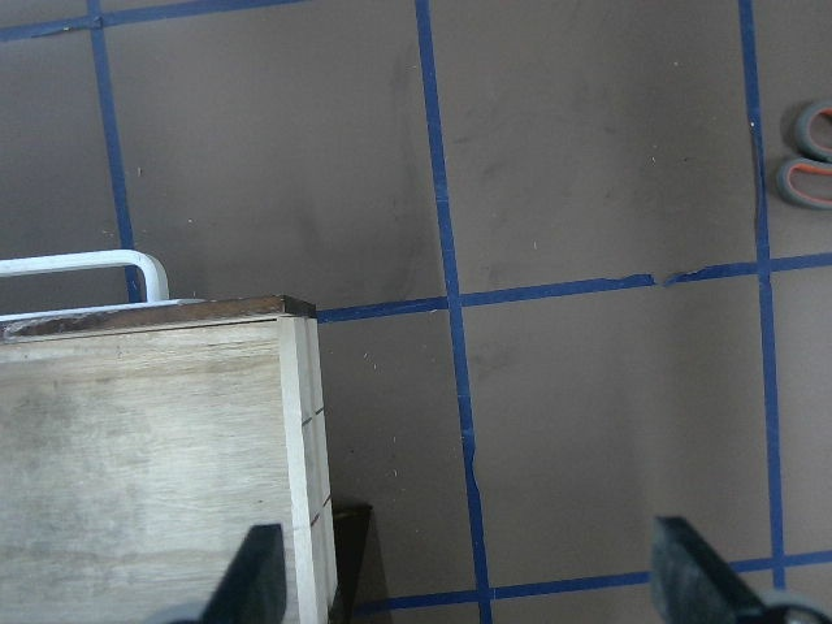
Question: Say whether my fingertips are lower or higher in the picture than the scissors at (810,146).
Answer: lower

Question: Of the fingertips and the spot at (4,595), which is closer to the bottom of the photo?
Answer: the spot at (4,595)

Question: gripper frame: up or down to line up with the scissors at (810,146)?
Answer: up

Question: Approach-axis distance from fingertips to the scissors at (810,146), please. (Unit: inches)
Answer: about 11.8 inches

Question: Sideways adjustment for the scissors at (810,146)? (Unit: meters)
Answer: 0.273 meters right

